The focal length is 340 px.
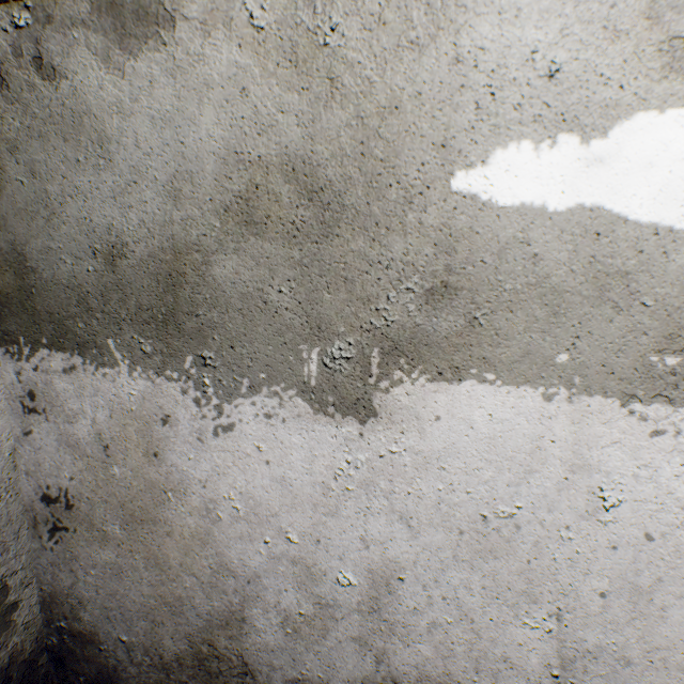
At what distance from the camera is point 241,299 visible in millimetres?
949

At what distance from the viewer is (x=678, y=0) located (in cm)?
65

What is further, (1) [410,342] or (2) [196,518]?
(2) [196,518]

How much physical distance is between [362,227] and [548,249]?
435 mm

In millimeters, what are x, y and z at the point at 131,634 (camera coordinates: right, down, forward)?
(-762, 1060, 1240)

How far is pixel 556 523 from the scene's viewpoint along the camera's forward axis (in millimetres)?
900

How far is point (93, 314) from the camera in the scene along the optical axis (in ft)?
3.43

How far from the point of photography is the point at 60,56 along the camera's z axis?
2.87 ft

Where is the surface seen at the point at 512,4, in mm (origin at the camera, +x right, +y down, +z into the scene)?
(343, -679, 688)

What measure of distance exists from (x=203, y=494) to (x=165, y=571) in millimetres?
348

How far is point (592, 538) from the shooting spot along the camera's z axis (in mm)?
889

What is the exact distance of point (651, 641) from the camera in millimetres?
904

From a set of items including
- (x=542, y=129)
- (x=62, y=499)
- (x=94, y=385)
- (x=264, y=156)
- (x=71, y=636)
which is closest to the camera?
(x=542, y=129)

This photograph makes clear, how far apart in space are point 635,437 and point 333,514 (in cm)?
81

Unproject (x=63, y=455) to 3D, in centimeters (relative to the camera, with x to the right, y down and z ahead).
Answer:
(-95, 39, 117)

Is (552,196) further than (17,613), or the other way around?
(17,613)

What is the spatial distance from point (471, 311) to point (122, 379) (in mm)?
1054

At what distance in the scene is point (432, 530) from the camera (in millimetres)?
967

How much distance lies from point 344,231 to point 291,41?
1.41 feet

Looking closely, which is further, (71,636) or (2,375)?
(71,636)

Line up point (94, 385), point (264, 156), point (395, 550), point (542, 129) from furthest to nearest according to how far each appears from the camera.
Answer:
point (94, 385) → point (395, 550) → point (264, 156) → point (542, 129)

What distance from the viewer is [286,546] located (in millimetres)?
1065

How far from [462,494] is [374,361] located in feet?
1.43
